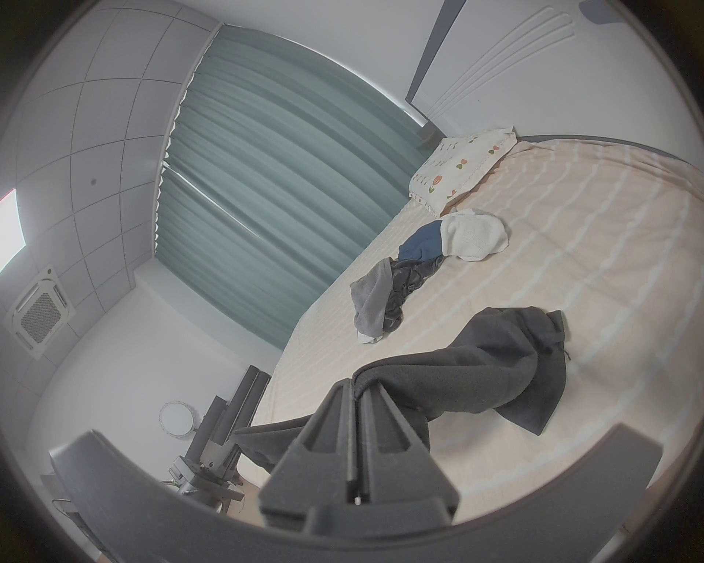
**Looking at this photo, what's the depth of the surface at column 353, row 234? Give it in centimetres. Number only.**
171.1

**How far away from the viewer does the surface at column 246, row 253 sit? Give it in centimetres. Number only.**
197.5

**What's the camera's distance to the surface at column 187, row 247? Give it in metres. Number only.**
2.040

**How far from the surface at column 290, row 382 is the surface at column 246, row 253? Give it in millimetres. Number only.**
1605

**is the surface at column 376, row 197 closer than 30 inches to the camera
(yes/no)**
No.

